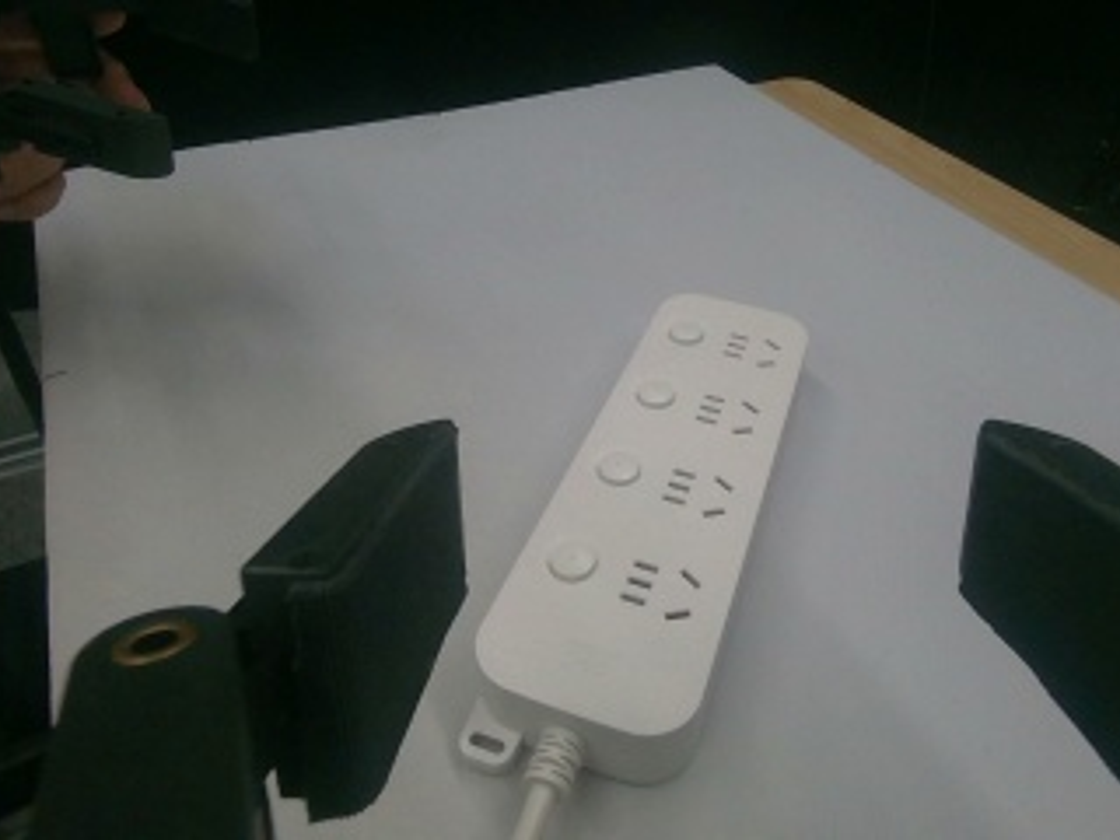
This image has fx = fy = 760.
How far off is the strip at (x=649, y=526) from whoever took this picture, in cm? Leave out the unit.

25.2

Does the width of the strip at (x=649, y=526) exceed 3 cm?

Yep.

